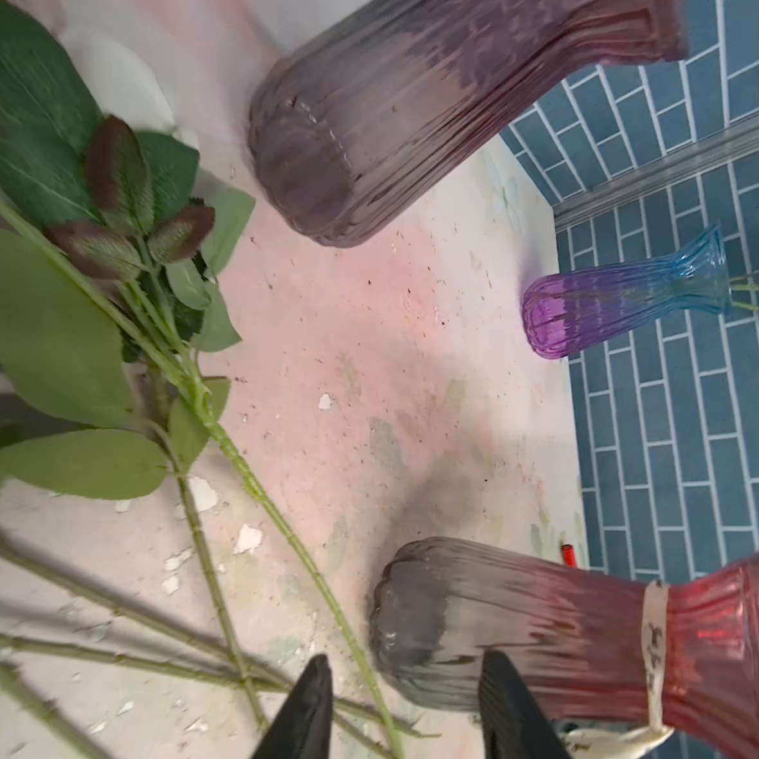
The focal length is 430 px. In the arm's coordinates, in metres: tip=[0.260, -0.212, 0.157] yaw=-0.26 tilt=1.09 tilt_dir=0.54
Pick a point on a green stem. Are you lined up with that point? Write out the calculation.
Green stem: pixel (4, 676)
Spot straight below the gripper: (114, 607)
Gap right in the picture ≈ -0.031 m
Gap up in the picture ≈ -0.019 m
Picture right, in the arm's axes = (cos(yaw), sin(yaw)) = (cos(-0.26), sin(-0.26)) = (0.966, -0.257)
Picture up, in the arm's axes = (-sin(yaw), cos(yaw)) = (0.257, 0.966)
Move = gap right · picture right + gap up · picture up = -0.031 · (0.966, -0.257) + (-0.019) · (0.257, 0.966) = (-0.035, -0.010) m
New position = tip + move = (0.260, -0.212) + (-0.035, -0.010) = (0.225, -0.222) m
Length of the move = √((-0.035)² + (-0.010)²) = 0.036 m
Lined up (within 0.02 m)? 0.036 ≥ 0.02, so no
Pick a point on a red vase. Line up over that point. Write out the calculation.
Red vase: pixel (398, 92)
Spot straight below the gripper: (114, 607)
Gap right in the picture ≈ 0.055 m
Gap up in the picture ≈ 0.222 m
Picture right, in the arm's axes = (cos(yaw), sin(yaw)) = (cos(-0.26), sin(-0.26)) = (0.966, -0.257)
Picture up, in the arm's axes = (-sin(yaw), cos(yaw)) = (0.257, 0.966)
Move = gap right · picture right + gap up · picture up = 0.055 · (0.966, -0.257) + 0.222 · (0.257, 0.966) = (0.110, 0.200) m
New position = tip + move = (0.260, -0.212) + (0.110, 0.200) = (0.370, -0.012) m
Length of the move = √(0.110² + 0.200²) = 0.228 m
Lined up before moving (within 0.02 m)? 0.228 ≥ 0.02, so no
